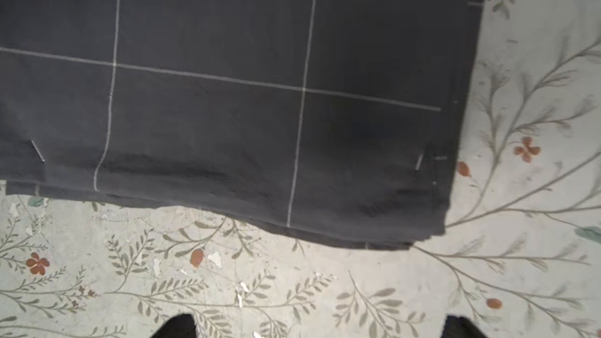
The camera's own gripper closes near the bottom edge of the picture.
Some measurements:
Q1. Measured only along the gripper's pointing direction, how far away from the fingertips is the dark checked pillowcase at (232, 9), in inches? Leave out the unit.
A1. 4.0

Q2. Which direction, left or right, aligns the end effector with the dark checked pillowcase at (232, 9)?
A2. left

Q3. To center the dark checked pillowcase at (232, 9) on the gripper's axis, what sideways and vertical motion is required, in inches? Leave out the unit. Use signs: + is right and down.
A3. -1.7, -2.8

